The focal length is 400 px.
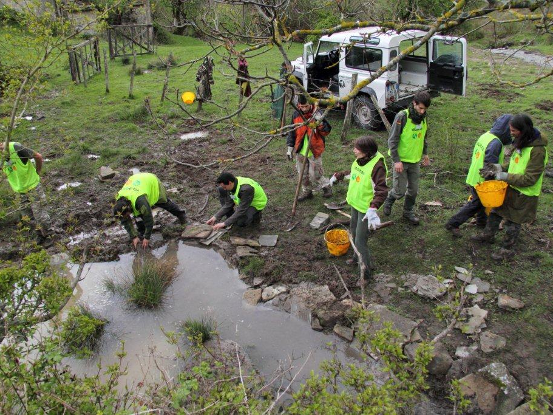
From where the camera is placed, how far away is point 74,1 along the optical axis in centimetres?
644

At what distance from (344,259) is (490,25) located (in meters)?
17.9

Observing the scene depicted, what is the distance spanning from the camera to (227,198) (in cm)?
580

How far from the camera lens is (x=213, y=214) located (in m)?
6.35

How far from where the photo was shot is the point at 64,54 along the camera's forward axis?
14.7 metres

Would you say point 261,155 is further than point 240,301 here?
Yes

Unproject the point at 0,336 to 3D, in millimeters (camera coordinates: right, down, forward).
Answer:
(-1918, 894, 2798)

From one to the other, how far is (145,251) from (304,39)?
1558cm

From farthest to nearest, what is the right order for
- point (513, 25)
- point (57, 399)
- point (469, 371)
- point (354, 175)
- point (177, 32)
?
point (177, 32)
point (513, 25)
point (354, 175)
point (469, 371)
point (57, 399)

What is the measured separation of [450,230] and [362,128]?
4.19 m

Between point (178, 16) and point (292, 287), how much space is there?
18.7 meters

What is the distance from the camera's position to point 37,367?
254 centimetres

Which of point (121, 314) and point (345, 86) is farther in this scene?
point (345, 86)

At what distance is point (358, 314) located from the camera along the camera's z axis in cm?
336

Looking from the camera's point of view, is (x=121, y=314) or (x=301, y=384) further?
(x=121, y=314)

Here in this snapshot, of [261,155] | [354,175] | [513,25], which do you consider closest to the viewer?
[354,175]

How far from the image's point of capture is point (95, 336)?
14.2ft

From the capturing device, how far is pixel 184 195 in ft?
22.8

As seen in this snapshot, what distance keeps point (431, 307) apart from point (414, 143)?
2.05 metres

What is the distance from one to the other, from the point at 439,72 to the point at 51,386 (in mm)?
8670

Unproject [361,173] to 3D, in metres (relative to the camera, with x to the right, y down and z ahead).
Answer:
(0.92, -0.37, 4.31)

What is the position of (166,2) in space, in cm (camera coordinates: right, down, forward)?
(-571, -1061, 2074)

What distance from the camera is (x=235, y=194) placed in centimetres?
551
